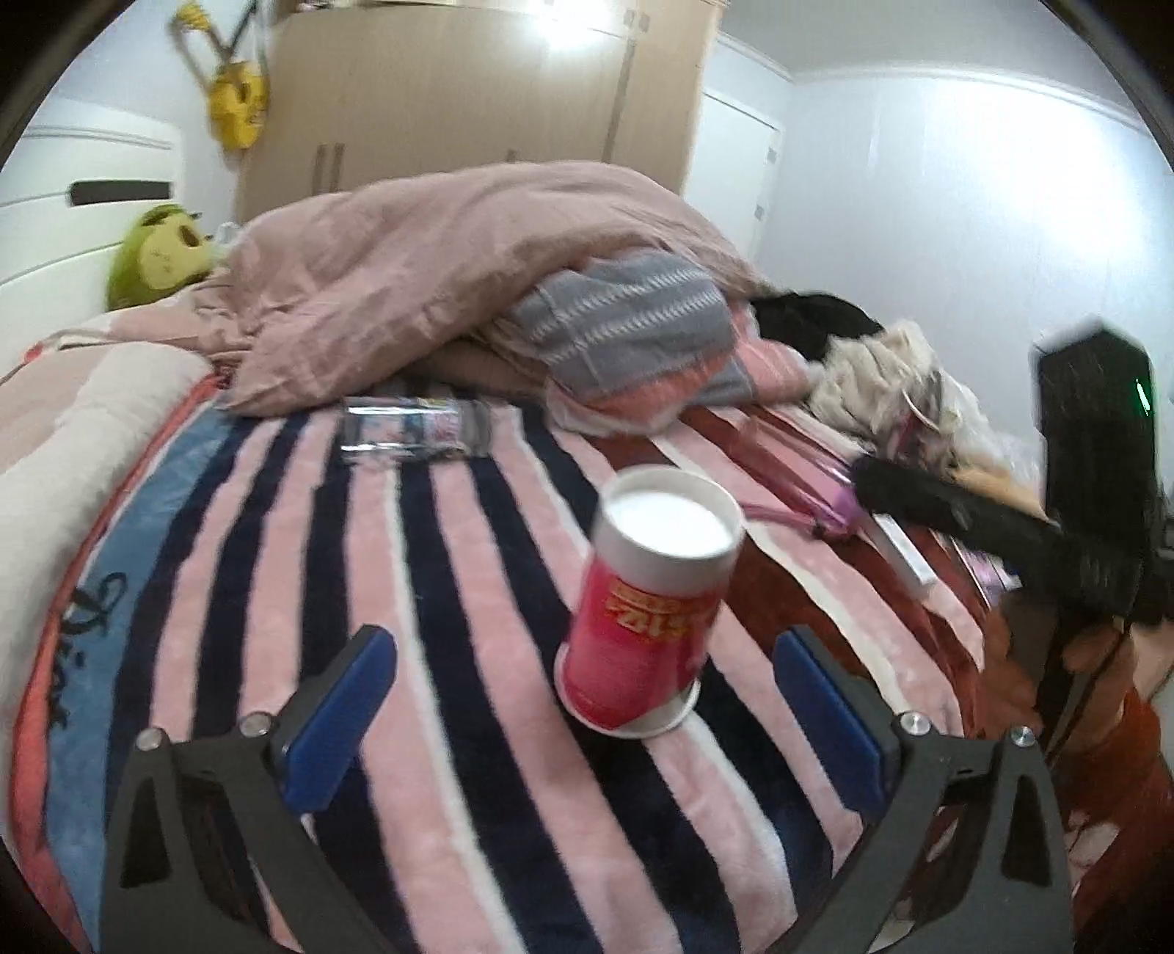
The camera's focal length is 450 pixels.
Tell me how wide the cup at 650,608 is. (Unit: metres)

roughly 0.057 metres

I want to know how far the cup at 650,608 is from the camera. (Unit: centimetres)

roughly 16.3 centimetres

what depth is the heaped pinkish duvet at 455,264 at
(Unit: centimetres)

roughly 47.7 centimetres

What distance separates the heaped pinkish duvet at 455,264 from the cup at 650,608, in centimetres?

roughly 48.5 centimetres

